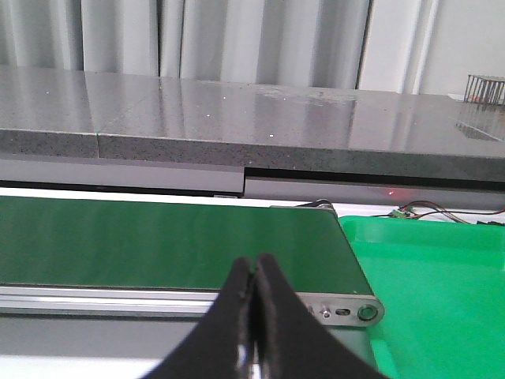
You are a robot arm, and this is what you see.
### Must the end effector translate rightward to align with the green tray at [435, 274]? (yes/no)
Yes

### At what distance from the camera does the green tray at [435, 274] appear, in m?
0.468 m

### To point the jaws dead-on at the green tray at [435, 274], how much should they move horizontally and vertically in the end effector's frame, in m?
Right by 0.217 m and down by 0.198 m

